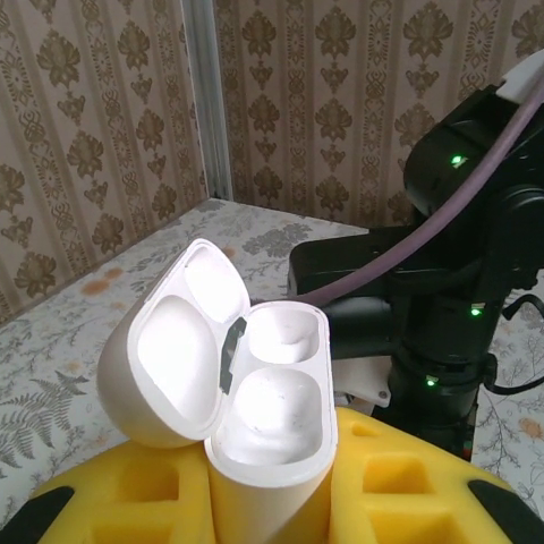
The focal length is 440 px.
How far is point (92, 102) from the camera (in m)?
0.668
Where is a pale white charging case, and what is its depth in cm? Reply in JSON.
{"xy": [258, 405], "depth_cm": 7.8}
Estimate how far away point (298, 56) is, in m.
0.736
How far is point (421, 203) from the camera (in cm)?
23.9
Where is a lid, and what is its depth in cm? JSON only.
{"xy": [162, 393], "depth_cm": 6.2}
